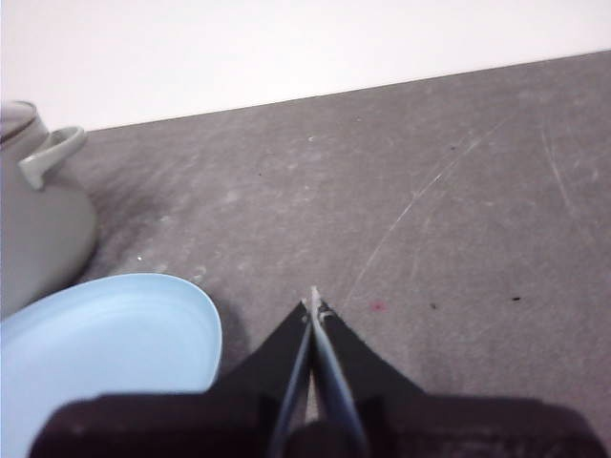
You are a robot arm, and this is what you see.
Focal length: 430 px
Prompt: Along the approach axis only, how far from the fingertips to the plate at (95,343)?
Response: roughly 5.6 inches

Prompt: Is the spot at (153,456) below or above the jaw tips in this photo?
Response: below

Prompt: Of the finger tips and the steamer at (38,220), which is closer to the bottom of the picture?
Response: the finger tips

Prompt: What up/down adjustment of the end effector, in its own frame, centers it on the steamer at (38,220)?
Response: down by 1.7 inches

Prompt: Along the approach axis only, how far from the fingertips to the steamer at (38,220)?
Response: roughly 7.8 inches

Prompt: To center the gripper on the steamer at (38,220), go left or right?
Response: left

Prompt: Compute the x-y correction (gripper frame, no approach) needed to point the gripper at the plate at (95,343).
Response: left by 6.1 inches, then down by 4.6 inches

